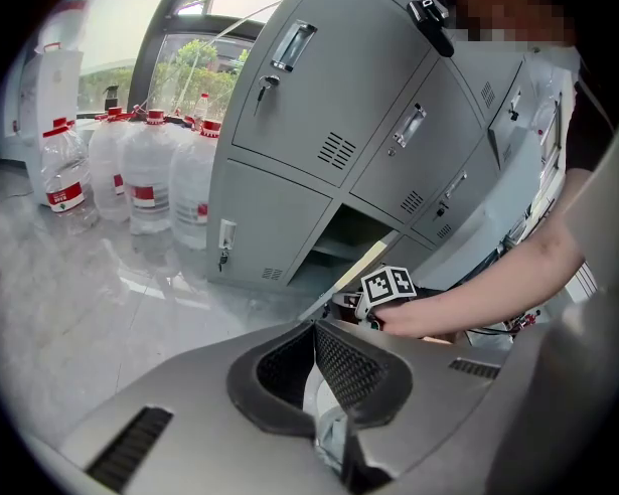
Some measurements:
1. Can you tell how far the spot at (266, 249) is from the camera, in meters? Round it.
About 0.46 metres
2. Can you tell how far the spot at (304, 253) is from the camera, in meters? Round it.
About 0.50 metres
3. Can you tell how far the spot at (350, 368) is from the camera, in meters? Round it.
About 0.07 metres
